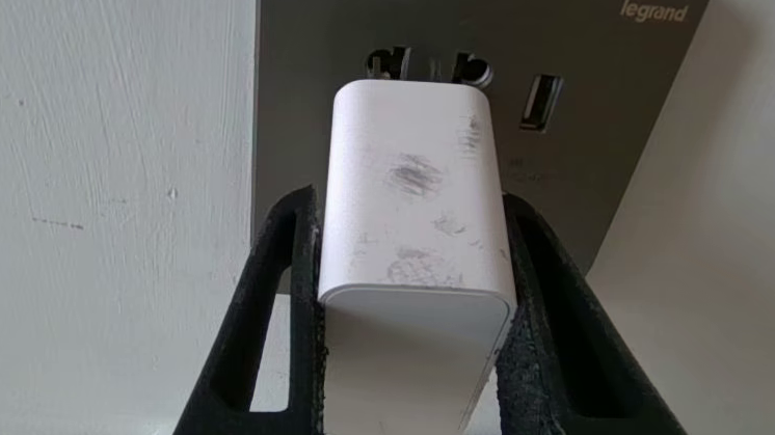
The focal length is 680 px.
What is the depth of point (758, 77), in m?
0.144
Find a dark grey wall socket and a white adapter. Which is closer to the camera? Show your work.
Dark grey wall socket: pixel (614, 94), depth ≈ 13.8 cm
White adapter: pixel (409, 211), depth ≈ 10.3 cm
Depths: 10.3 < 13.8
Closer: white adapter
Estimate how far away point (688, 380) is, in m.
0.211
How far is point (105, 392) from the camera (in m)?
0.209
